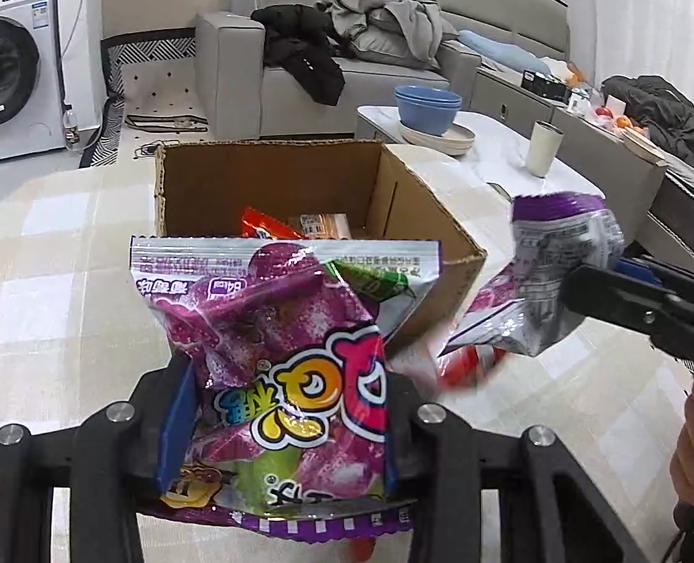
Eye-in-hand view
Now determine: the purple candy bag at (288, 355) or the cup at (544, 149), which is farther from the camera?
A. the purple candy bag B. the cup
B. the cup
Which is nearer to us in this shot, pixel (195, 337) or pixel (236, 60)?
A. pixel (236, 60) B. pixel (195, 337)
B. pixel (195, 337)
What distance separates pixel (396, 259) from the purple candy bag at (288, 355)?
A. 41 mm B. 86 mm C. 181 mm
A. 41 mm
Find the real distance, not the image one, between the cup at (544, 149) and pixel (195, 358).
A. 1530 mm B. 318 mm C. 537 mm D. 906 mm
A. 1530 mm
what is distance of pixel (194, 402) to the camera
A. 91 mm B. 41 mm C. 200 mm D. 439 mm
A. 91 mm
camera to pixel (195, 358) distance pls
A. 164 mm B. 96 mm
B. 96 mm
